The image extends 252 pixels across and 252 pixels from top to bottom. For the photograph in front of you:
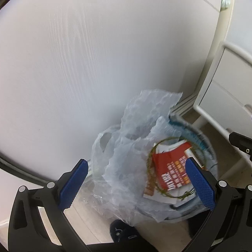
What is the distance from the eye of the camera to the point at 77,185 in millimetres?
82

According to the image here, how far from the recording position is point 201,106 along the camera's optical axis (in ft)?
1.19

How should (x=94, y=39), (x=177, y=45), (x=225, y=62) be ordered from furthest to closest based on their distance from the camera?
1. (x=177, y=45)
2. (x=225, y=62)
3. (x=94, y=39)

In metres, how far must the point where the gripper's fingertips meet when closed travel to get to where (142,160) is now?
0.13

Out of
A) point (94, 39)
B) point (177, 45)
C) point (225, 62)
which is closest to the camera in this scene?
point (94, 39)

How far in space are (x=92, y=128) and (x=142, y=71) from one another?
0.652ft

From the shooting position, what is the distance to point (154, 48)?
0.804ft

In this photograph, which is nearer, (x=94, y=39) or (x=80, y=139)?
(x=94, y=39)

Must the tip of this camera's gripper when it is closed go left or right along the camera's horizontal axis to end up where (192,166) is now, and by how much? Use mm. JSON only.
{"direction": "right", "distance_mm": 44}

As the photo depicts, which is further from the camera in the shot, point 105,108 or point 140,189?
point 105,108

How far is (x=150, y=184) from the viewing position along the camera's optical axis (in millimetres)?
235

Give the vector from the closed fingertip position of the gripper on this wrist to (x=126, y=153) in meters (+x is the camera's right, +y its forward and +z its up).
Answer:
(-0.012, 0.107, -0.020)

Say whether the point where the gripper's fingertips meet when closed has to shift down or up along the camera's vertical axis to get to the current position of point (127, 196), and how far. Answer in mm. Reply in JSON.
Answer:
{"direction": "down", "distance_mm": 101}

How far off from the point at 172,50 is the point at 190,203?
40.5 centimetres

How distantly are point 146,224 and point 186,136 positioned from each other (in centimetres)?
37.3

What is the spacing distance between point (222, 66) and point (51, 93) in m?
0.41

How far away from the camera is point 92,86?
23.0 cm

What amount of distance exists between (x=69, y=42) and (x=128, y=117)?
0.18 m

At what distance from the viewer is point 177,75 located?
1.312 feet

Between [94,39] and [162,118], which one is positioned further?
[162,118]

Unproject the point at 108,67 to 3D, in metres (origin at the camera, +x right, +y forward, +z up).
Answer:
(-0.037, 0.218, 0.116)

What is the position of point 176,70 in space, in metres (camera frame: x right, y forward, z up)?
(0.173, 0.367, 0.197)

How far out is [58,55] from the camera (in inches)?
5.59

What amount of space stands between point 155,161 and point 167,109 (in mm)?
129

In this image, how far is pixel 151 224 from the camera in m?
0.35

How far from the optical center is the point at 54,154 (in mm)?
283

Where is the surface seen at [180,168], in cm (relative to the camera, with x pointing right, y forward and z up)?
(13.0, 25.5, -10.2)
